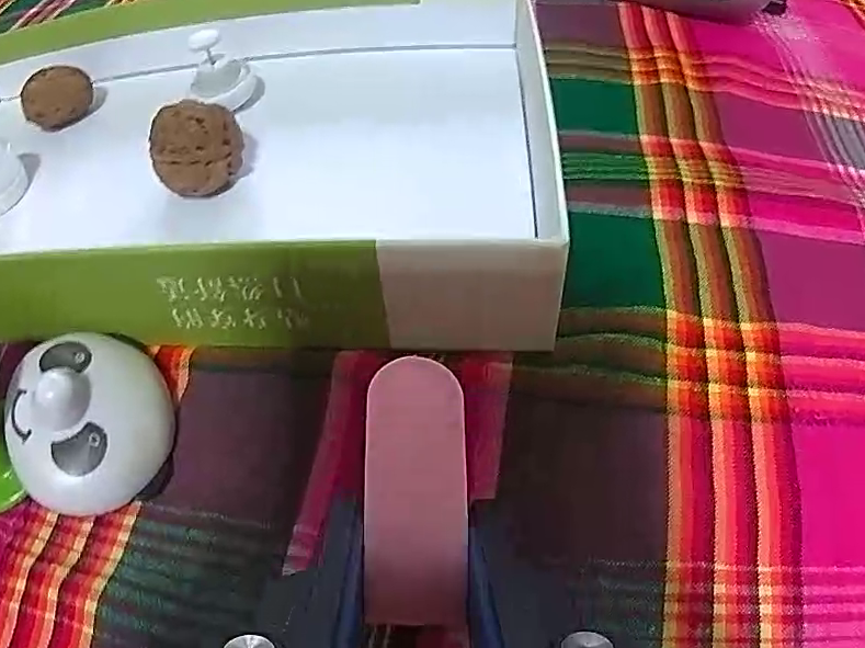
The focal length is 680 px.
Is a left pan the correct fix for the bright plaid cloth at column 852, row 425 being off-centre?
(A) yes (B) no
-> (B)
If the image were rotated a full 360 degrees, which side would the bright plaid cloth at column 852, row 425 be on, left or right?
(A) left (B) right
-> (B)
